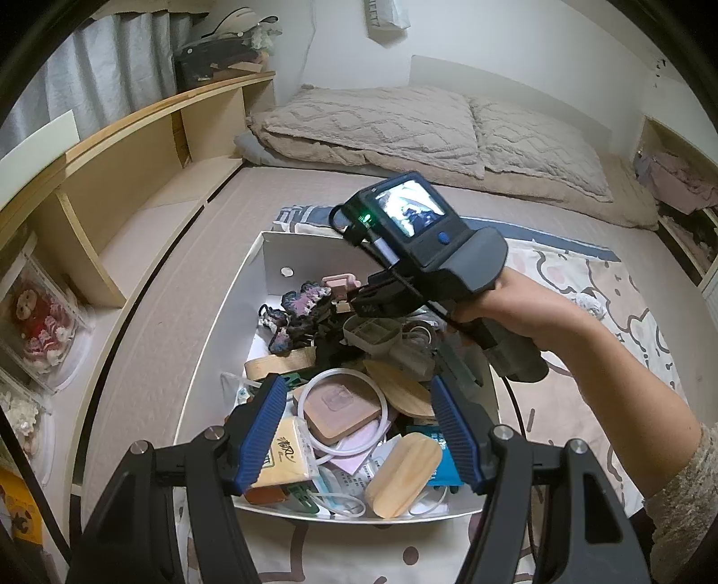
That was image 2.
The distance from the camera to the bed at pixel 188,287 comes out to 0.422 m.
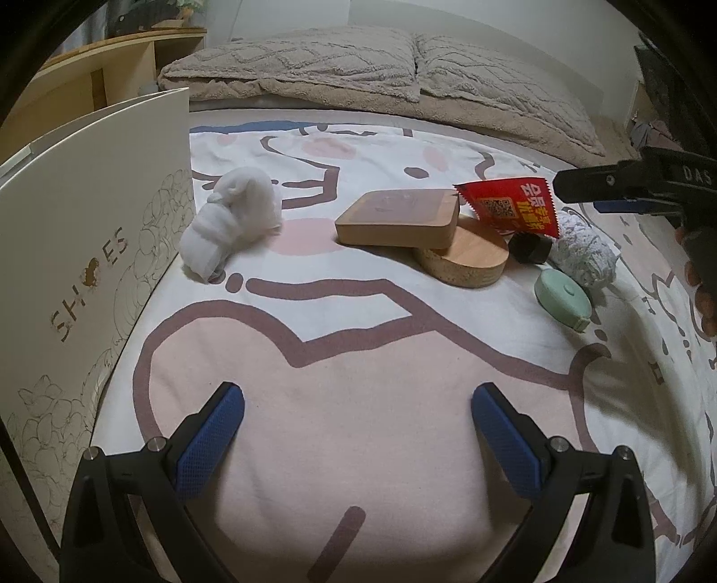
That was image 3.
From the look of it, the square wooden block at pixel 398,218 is 0.155 m from the camera.
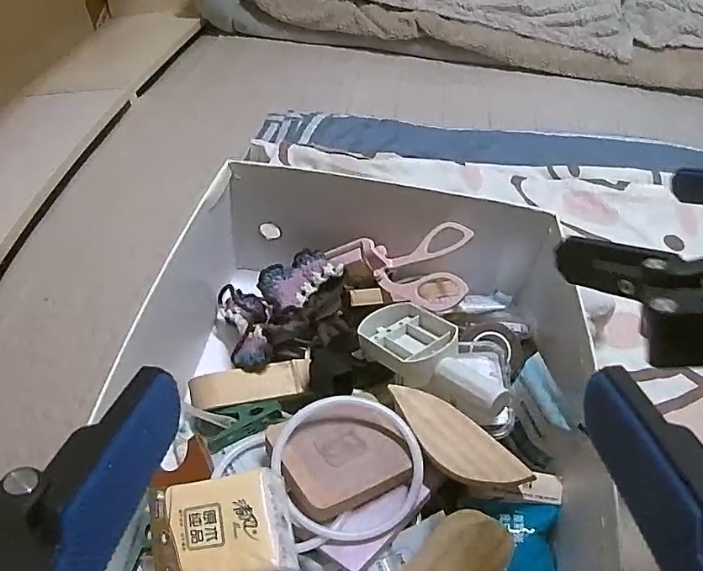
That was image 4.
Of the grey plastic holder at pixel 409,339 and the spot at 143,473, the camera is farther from the grey plastic holder at pixel 409,339.
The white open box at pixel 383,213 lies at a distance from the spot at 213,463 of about 0.222 m.
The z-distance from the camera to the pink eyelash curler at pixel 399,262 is 0.394 m.
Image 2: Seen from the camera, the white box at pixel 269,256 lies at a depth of 0.358 m.
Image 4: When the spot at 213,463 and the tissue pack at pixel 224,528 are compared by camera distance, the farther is the spot at 213,463.
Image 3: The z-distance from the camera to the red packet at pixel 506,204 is 0.151 m.
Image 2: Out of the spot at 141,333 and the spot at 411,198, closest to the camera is the spot at 411,198.
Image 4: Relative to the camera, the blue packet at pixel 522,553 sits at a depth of 0.256 m.
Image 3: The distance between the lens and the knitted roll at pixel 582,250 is 0.154 m.
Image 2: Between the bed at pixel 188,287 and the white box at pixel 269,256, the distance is 0.192 m.
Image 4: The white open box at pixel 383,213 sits 0.396 m from the camera.
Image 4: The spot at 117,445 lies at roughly 0.086 m from the camera.
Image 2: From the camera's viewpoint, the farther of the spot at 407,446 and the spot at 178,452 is the spot at 407,446.
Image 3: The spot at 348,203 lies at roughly 0.204 m from the camera.
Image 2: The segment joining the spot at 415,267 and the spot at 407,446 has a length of 0.153 m.
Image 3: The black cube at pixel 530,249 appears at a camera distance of 0.173 m.
